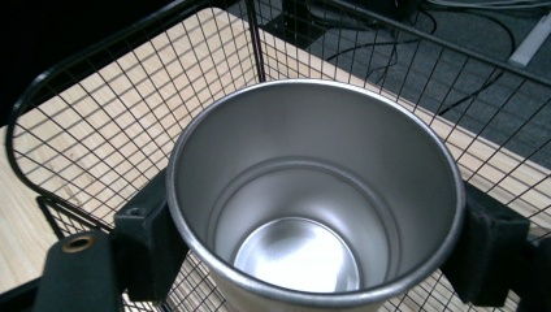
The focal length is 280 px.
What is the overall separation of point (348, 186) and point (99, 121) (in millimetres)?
358

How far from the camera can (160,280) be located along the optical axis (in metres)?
0.07

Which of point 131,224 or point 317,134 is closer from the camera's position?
point 131,224

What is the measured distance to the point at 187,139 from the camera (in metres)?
0.07

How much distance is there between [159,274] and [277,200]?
0.216 ft

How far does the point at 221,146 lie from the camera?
3.54 inches

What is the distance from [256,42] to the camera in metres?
0.25

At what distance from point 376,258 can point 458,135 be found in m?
0.26

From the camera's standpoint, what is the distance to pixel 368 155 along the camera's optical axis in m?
0.10

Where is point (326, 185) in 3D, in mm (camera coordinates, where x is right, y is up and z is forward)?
(22, -12, 118)

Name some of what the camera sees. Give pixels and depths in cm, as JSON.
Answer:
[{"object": "shiny steel cup", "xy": [312, 195], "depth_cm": 12.4}]

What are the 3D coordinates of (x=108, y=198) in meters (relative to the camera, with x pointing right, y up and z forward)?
(-0.175, -0.045, 0.295)

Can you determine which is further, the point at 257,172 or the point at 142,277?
the point at 257,172

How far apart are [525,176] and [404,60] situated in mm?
1111

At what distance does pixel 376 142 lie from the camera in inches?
3.65

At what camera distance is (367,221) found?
0.11 metres

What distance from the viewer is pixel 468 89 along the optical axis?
105.4cm

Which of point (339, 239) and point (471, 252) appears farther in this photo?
point (339, 239)
